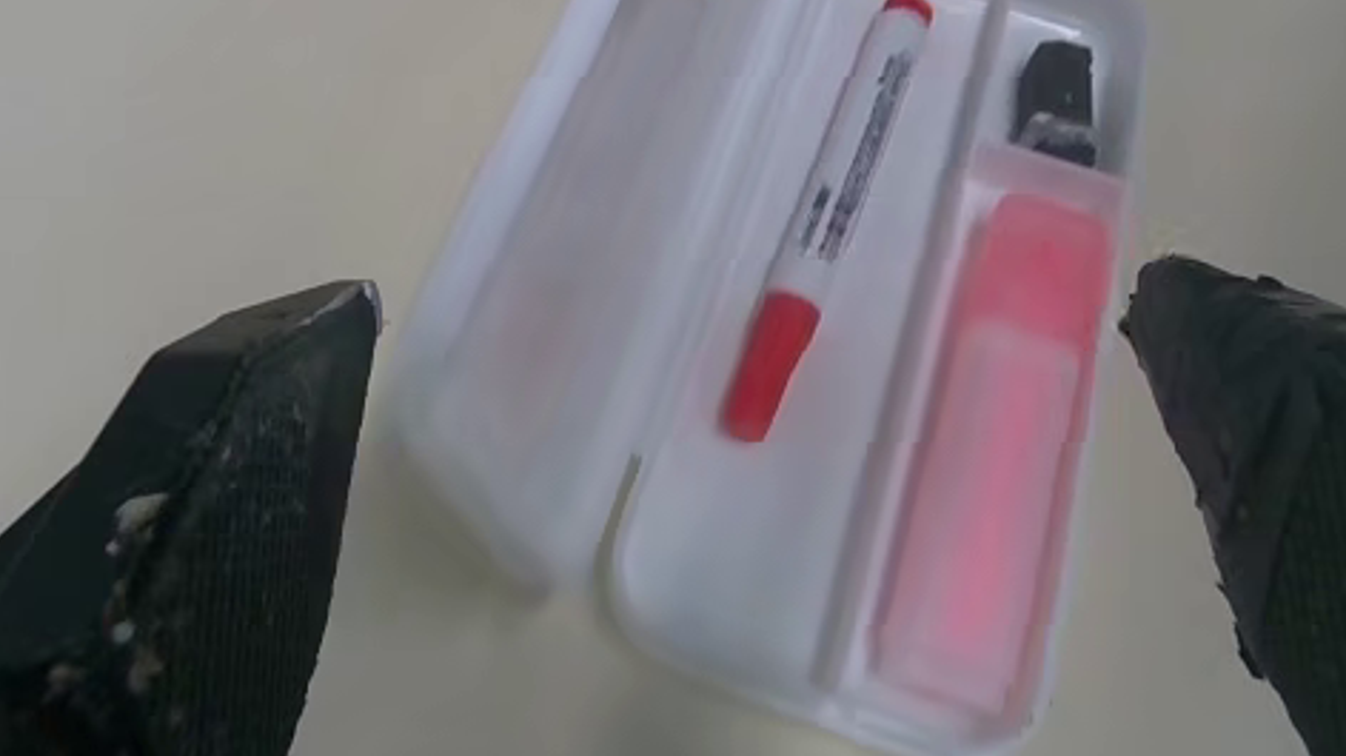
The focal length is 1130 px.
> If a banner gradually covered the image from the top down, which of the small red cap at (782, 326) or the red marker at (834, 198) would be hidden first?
the red marker
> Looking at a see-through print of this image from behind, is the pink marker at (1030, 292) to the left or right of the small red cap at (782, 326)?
left
